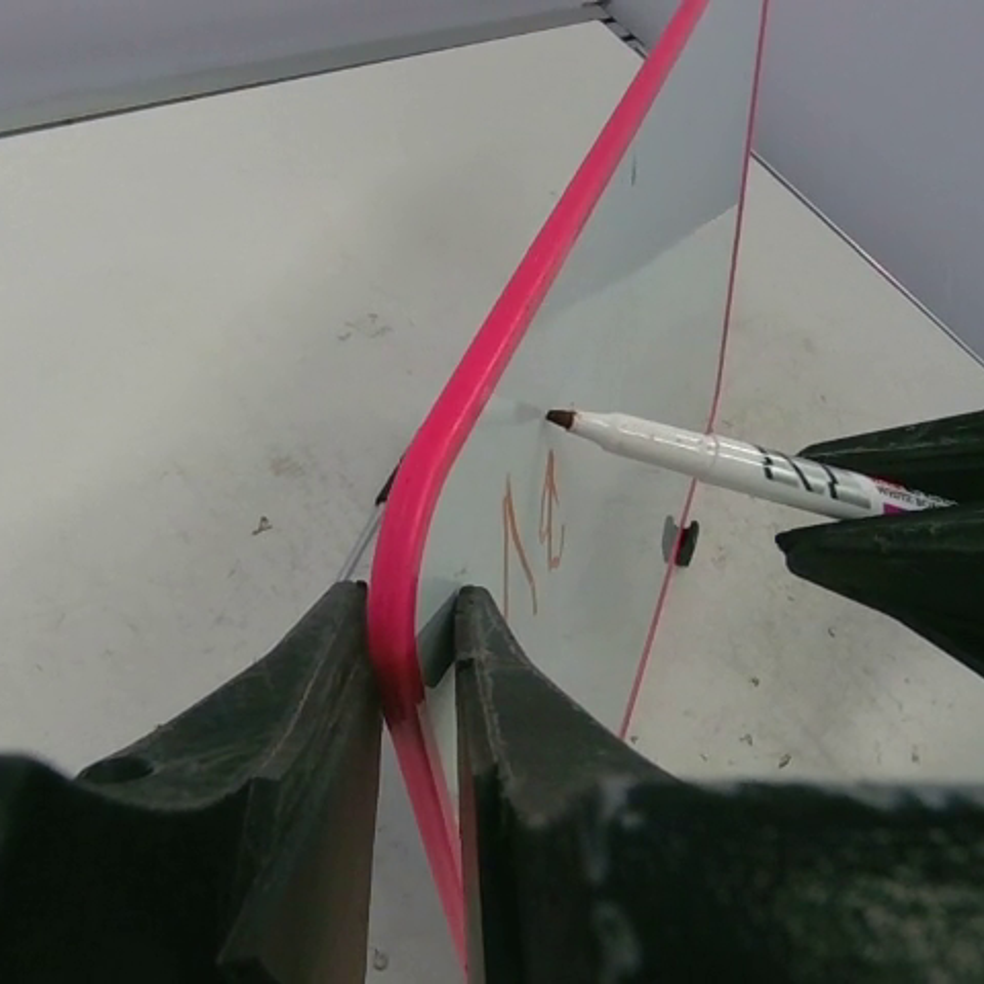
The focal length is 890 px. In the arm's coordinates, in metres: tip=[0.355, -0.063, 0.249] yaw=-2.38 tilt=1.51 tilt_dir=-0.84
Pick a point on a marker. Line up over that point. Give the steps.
Marker: pixel (788, 480)
Spot straight below the gripper: (411, 604)
Error right in the image ~ 0.074 m
Error up in the image ~ 0.036 m
Image right, in the arm's axes = (cos(yaw), sin(yaw)) = (cos(-2.38), sin(-2.38)) = (-0.724, -0.690)
Image up, in the arm's axes = (-sin(yaw), cos(yaw)) = (0.690, -0.724)
Move = error right * image right + error up * image up = 0.074 * (-0.724, -0.690) + 0.036 * (0.690, -0.724) = (-0.029, -0.077) m
Target = tip + move = (0.355, -0.063) + (-0.029, -0.077) = (0.326, -0.140) m
Length of the move = sqrt((-0.029)**2 + (-0.077)**2) = 0.082 m
Lined up to begin with (within 0.02 m)? 0.082 >= 0.02, so no
